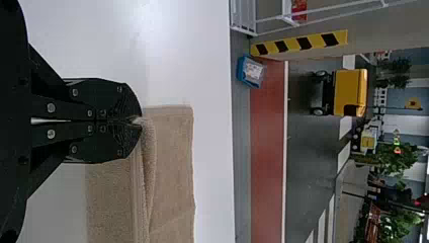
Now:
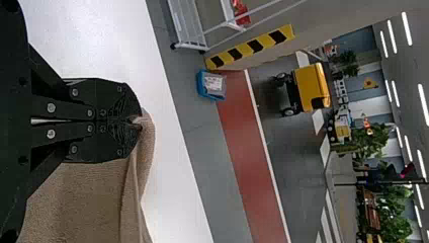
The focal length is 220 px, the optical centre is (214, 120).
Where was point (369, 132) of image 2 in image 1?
[397, 150]
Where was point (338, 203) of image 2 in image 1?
[340, 209]
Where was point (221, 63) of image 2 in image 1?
[265, 52]
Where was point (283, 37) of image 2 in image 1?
[335, 42]
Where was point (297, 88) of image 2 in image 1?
[334, 90]
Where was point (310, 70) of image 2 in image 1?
[352, 75]
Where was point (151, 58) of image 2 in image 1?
[223, 71]
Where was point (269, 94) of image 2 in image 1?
[303, 89]
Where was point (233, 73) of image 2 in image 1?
[273, 62]
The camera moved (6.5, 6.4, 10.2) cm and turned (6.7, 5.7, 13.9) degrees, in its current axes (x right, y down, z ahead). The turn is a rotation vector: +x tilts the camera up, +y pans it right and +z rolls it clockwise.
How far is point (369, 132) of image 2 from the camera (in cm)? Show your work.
In image 1: (397, 150)
Lens distortion: small
Without the rotation = (397, 150) rotated by (-6.7, -5.7, -13.9) degrees = (369, 133)
Shift in y = 133 − 132 = 1 px, too small to triangulate
Depth by eye ≈ 758.2 cm
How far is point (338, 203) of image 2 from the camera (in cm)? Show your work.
In image 1: (340, 209)
Lens distortion: small
Without the rotation = (340, 209) rotated by (-6.7, -5.7, -13.9) degrees = (338, 203)
Shift in x = 338 − 338 = 0 px, too small to triangulate
Depth by eye ≈ 634.2 cm
